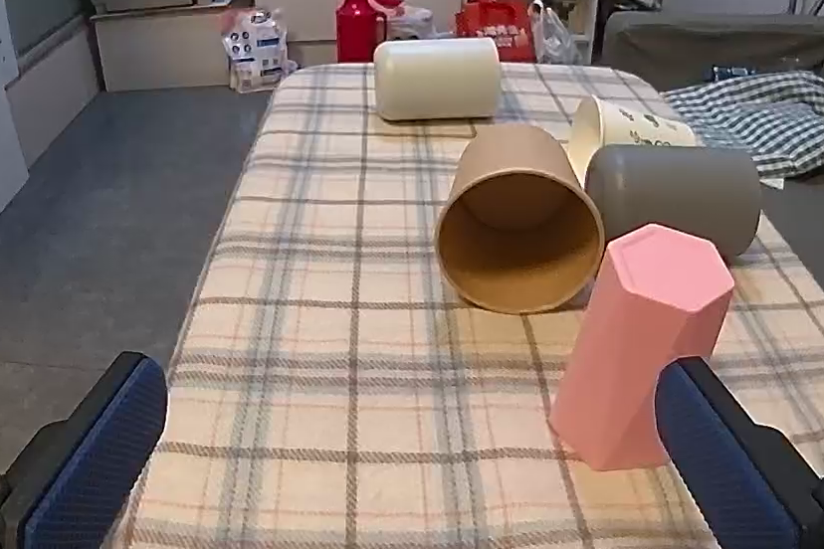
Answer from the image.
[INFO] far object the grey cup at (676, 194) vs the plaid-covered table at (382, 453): grey cup
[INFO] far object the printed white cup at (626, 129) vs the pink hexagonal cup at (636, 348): printed white cup
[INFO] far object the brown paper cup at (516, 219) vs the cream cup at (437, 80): cream cup
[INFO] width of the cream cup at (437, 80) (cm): 7.1
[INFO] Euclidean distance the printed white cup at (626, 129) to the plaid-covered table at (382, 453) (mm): 271
